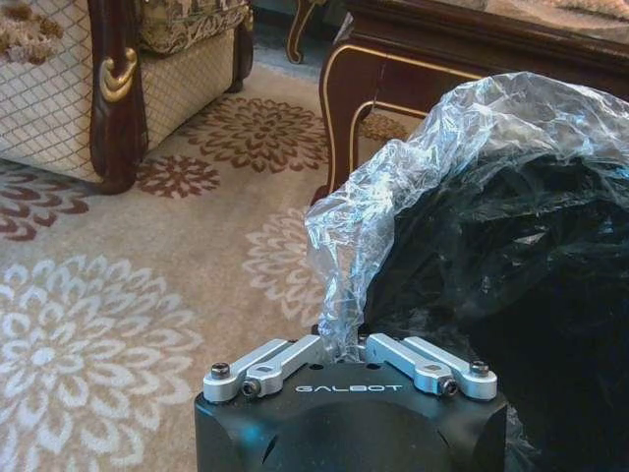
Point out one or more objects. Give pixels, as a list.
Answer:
- crinkly clear bag [432, 158]

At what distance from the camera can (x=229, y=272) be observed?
0.800m

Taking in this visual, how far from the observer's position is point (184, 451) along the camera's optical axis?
1.718 feet

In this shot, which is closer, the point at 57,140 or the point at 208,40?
the point at 57,140

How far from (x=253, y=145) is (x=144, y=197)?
1.415 ft

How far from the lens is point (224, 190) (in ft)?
3.377

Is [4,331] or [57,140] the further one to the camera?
[57,140]

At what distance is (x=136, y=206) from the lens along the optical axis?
91.1 cm

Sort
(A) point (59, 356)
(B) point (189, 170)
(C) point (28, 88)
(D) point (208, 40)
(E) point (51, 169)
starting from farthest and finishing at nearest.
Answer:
(D) point (208, 40), (B) point (189, 170), (E) point (51, 169), (C) point (28, 88), (A) point (59, 356)

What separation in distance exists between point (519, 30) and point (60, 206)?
989mm

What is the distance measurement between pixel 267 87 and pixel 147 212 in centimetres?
102.9

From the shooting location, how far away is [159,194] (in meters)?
0.966

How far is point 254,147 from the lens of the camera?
1.247 meters

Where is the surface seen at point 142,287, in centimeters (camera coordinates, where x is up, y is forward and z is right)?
(-8.8, 72.8, -32.8)

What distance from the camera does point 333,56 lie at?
0.770 metres

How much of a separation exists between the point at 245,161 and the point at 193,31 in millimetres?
362

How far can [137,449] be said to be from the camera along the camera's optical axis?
0.516 m

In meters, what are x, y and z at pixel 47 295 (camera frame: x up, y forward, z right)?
(-0.096, 0.677, -0.475)
